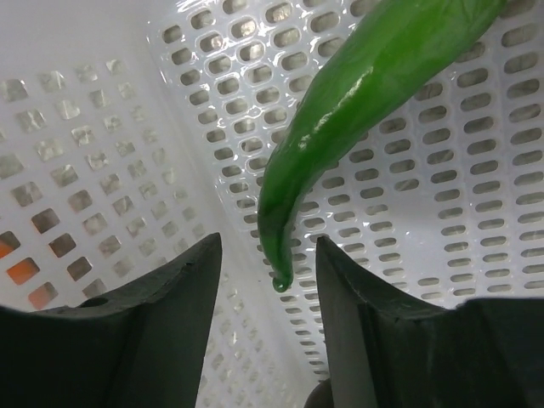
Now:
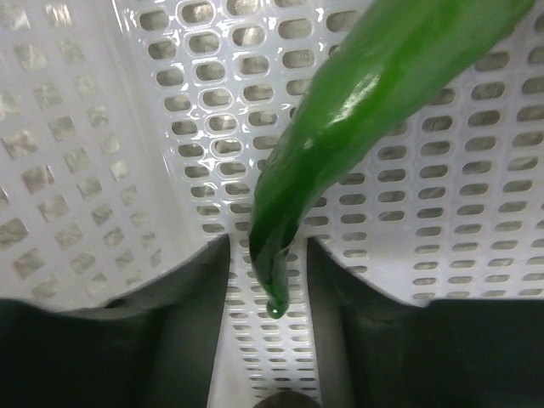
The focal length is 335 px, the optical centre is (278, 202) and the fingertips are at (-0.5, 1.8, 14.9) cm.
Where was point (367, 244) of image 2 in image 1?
[390, 215]
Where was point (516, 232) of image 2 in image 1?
[538, 184]
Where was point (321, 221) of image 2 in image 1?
[343, 199]
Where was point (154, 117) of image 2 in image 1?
[192, 131]
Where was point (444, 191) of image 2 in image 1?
[452, 154]
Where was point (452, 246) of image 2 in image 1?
[475, 206]
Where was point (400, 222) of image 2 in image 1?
[417, 189]
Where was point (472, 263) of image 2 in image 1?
[501, 222]
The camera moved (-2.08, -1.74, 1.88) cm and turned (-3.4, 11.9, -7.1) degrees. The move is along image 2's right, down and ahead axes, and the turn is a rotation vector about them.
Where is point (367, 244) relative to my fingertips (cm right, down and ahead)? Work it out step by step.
In image 1: (390, 215)
Lens distortion: small
With the camera's turn undone = (390, 215) rotated by (3.4, -11.9, 7.1) degrees = (316, 204)
Disparity in x = 316 − 367 = -51 px
Pixels from centre = 316 − 278 = 38 px
Depth = (focal length × move right − pixels from centre × move ahead) / disparity = (335 × (-2.08) − 38 × 1.88) / (-51) = (-696.8 − 71.44) / (-51) = -768.24 / (-51) = 15.1 cm
Right of the camera = (x − centre x) × depth / focal length = (367 − 278) × 15.1 / 335 = 4.0 cm
Down from the camera = (y − centre y) × depth / focal length = (244 − 202) × 15.1 / 335 = 1.9 cm
From the fingertips = (right, down, depth) − fingertips = (4.0, 1.9, 15.1) − (-0.5, 1.8, 14.9) = (4.5, 0.1, 0.2) cm
Between the fingers? maybe
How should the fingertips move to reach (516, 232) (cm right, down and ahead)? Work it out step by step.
In image 1: (538, 184)
Lens distortion: small
With the camera's turn undone = (538, 184) rotated by (3.4, -11.9, 7.1) degrees = (443, 192)
Disparity in x = 443 − 516 = -73 px
Pixels from centre = 443 − 278 = 165 px
Depth = (focal length × move right − pixels from centre × move ahead) / disparity = (335 × (-2.08) − 165 × 1.88) / (-73) = (-696.8 − 310.2) / (-73) = -1007 / (-73) = 13.8 cm
Right of the camera = (x − centre x) × depth / focal length = (516 − 278) × 13.8 / 335 = 9.8 cm
Down from the camera = (y − centre y) × depth / focal length = (232 − 202) × 13.8 / 335 = 1.2 cm
From the fingertips = (right, down, depth) − fingertips = (9.8, 1.2, 13.8) − (-0.5, 1.8, 14.9) = (10.3, -0.6, -1.1) cm
Between the fingers? no
